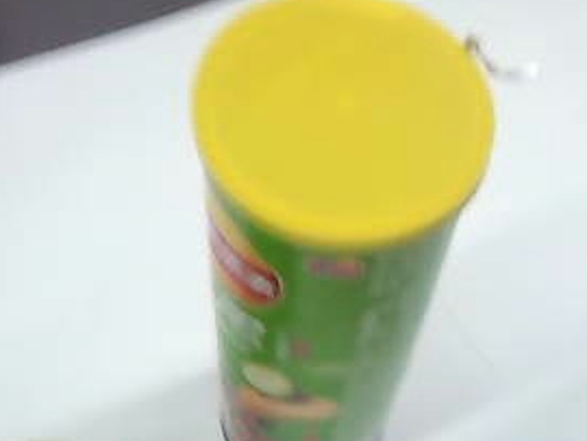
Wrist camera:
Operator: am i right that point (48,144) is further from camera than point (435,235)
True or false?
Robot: true
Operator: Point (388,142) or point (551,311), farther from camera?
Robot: point (551,311)
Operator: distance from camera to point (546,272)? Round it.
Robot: about 17 inches
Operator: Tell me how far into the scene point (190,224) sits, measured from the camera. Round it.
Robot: about 18 inches
